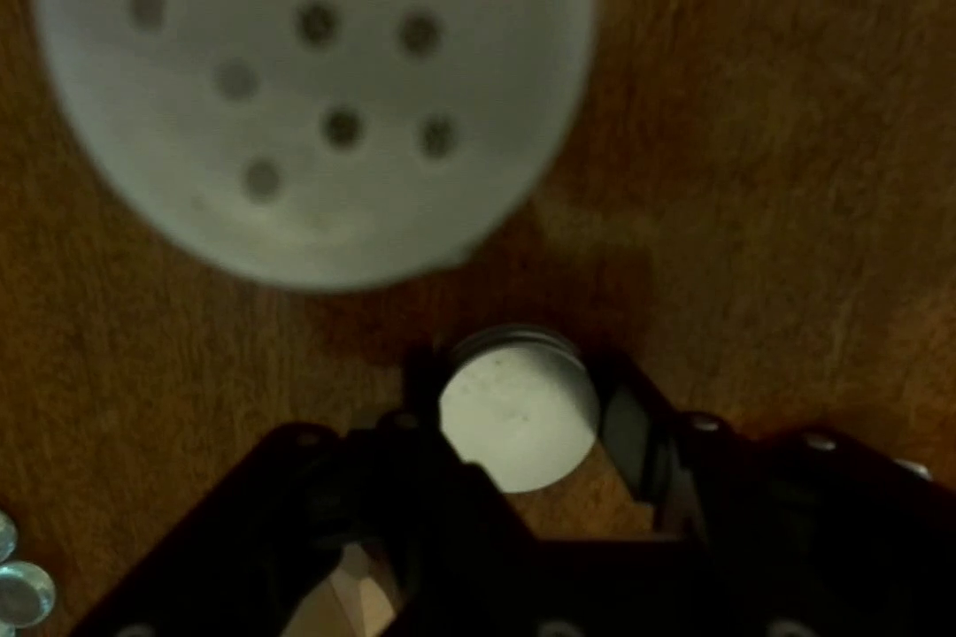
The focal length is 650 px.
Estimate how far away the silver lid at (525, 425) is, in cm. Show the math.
Actual size ≈ 4.3 cm
Endpoints: (480, 332), (553, 482)
Apparent size = sqrt((553 - 480)^2 + (482 - 332)^2) = 167 px
Depth = focal length * actual size / apparent size = 650 * 4.3 / 167 = 16.7 cm
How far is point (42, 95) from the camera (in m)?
0.145
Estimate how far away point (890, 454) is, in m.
0.178
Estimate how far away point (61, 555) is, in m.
0.187
